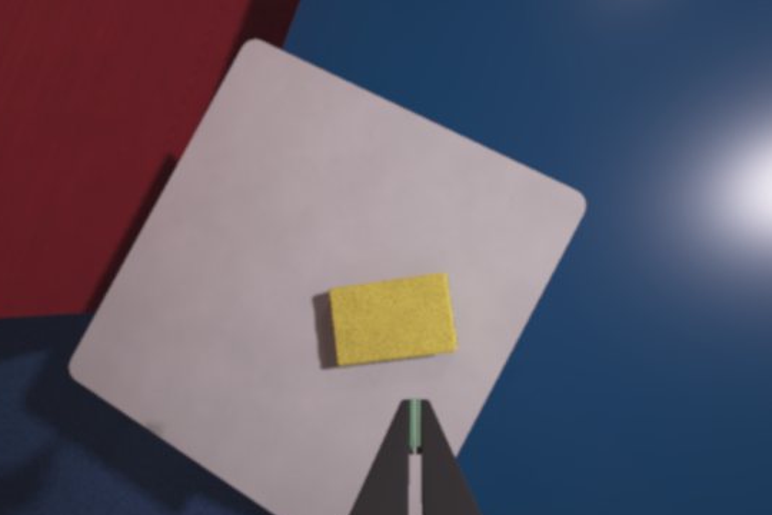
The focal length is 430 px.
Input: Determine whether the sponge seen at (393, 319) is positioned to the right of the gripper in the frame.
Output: nope
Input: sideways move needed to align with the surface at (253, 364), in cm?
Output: left 16.0
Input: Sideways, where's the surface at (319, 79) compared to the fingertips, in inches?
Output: left 3.9
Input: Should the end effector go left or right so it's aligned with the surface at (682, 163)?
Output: right
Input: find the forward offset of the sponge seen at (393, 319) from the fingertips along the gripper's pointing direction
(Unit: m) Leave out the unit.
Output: 0.214
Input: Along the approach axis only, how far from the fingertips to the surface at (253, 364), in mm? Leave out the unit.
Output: 228
